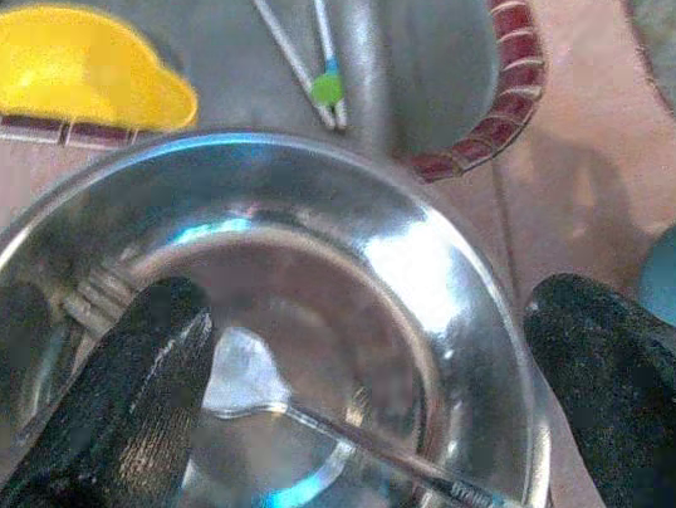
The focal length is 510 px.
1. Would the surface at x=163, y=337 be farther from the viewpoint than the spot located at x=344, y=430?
Nope
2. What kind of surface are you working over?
I am over a pinkish tiled surface next to a grey basin edged with dark red tiles.
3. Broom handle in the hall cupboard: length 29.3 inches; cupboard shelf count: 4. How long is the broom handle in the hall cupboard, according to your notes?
The broom handle is listed as 29.3 inches long.
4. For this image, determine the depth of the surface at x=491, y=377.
0.156 metres
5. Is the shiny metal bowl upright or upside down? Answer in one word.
Upright
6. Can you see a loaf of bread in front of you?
No, there is no loaf of bread in view.
